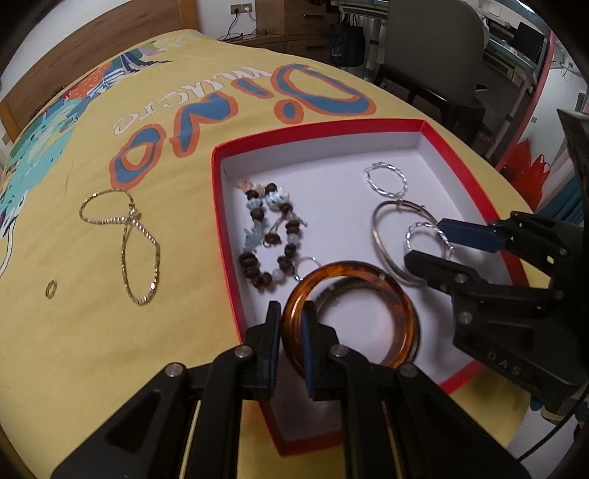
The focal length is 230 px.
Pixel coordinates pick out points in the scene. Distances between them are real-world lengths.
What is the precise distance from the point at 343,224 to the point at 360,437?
0.141 m

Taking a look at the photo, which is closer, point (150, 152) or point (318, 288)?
point (318, 288)

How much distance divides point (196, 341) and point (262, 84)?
340mm

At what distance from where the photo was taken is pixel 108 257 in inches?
5.75

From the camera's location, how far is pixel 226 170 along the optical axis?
171 millimetres

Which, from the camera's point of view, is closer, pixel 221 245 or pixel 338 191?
pixel 221 245

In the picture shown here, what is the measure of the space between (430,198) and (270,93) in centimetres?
23.7

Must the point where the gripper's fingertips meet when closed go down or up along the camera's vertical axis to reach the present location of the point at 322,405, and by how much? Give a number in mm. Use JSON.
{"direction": "down", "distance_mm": 56}

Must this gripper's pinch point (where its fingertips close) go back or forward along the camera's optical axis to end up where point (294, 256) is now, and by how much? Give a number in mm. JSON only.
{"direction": "forward", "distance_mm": 22}

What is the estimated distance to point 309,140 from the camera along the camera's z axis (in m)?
0.174

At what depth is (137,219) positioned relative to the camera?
0.164 meters

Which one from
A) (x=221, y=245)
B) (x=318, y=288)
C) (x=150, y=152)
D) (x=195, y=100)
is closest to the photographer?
(x=221, y=245)

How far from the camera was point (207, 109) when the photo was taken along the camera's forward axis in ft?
0.766

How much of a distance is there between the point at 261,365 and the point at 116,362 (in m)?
0.127

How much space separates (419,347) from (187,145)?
0.906 ft

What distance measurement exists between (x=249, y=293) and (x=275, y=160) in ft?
0.364

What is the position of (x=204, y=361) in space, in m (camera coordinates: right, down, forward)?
(-0.054, 0.069, 0.119)

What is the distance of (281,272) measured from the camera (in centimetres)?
14.4

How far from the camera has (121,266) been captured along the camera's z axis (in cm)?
14.3

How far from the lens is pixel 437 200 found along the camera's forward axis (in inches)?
6.87

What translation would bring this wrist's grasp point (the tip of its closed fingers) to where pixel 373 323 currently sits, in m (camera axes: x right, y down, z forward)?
(0.052, 0.012, 0.001)

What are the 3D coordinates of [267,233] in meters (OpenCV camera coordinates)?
(-0.017, -0.011, 0.159)

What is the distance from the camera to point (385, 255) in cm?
14.9

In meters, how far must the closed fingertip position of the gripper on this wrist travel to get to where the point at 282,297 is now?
0.012

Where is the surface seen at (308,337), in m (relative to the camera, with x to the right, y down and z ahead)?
(0.007, 0.036, 0.087)

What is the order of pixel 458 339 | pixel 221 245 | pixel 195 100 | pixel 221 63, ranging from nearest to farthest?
pixel 458 339 < pixel 221 245 < pixel 195 100 < pixel 221 63

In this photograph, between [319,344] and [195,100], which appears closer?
[319,344]
